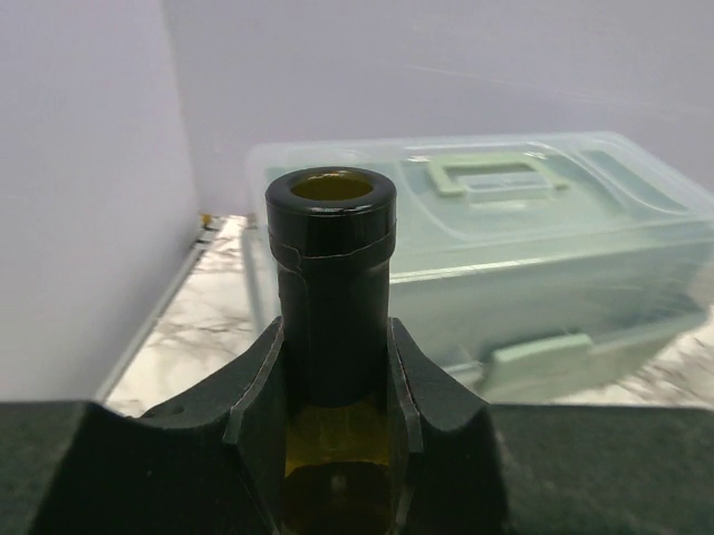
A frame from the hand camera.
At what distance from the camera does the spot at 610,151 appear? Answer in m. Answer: 0.448 meters.
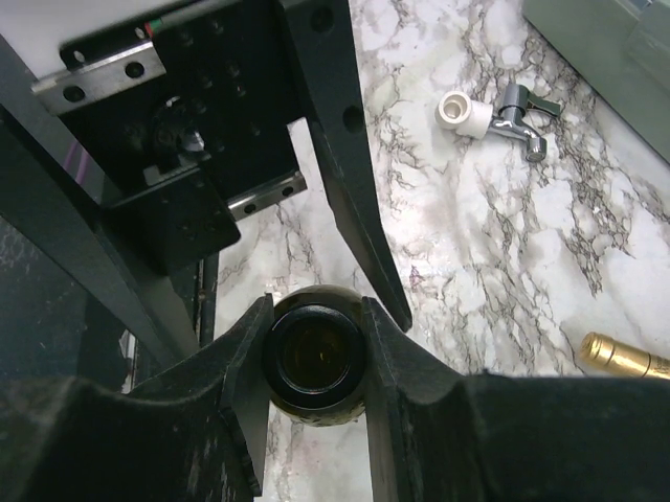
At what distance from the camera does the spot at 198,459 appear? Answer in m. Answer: 0.066 meters.
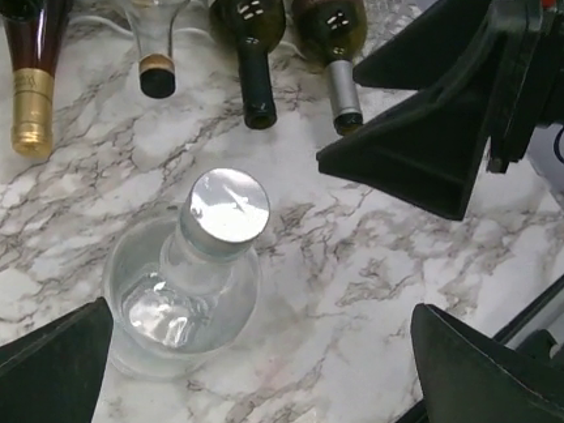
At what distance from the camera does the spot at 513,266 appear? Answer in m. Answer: 0.557 meters.
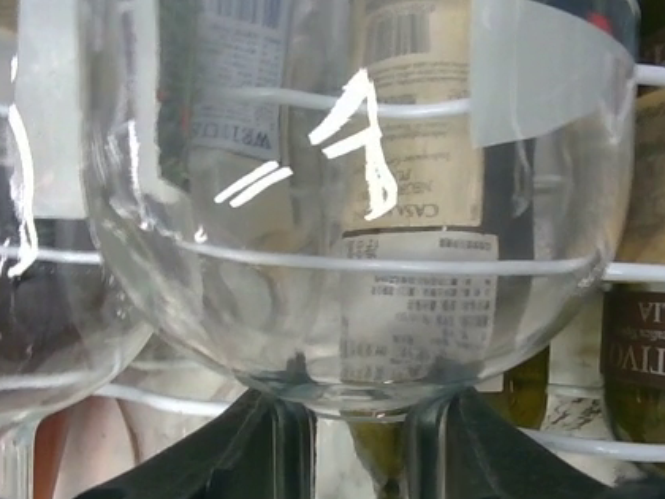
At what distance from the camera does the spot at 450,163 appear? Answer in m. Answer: 0.101 meters.
